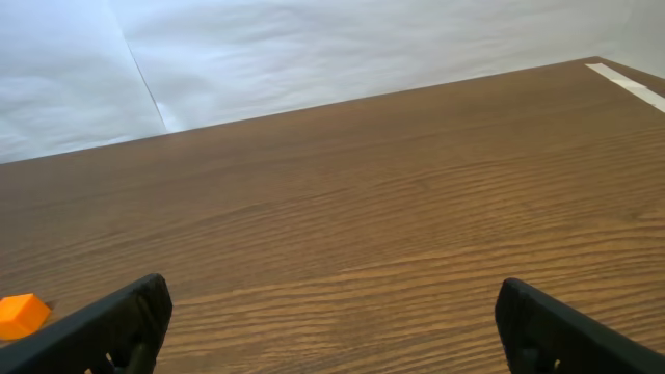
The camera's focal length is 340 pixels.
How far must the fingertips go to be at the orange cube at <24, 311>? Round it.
34 cm

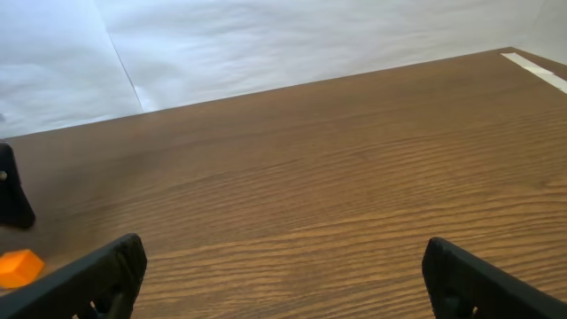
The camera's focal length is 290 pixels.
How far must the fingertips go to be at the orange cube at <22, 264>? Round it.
34 cm

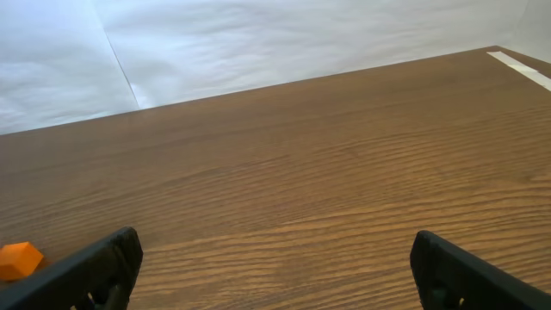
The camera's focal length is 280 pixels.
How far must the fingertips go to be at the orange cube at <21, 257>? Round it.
34 cm

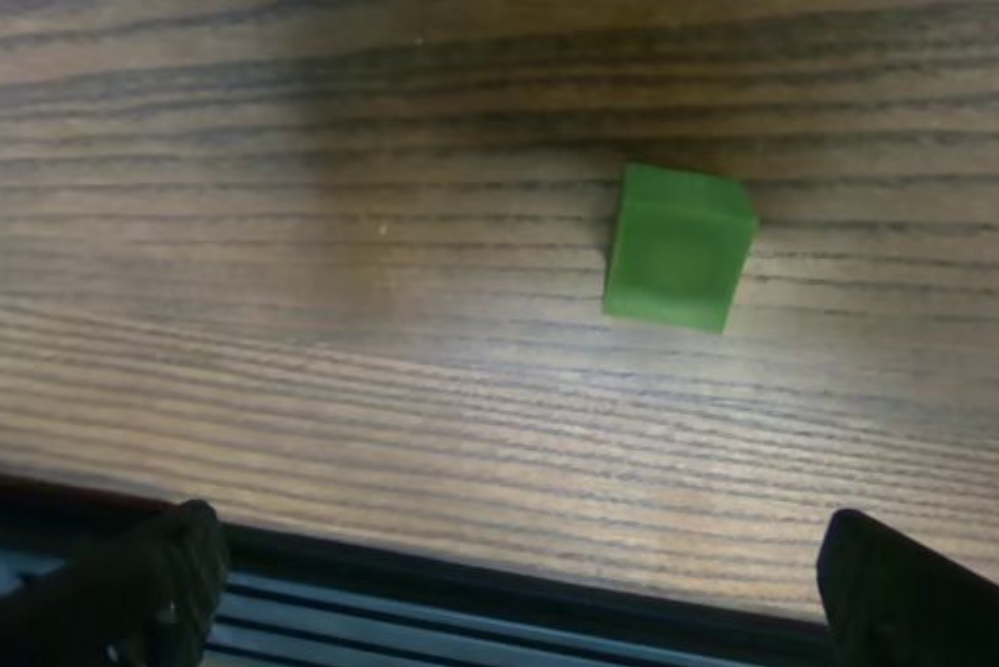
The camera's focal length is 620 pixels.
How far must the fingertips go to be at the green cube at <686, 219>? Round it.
7 cm

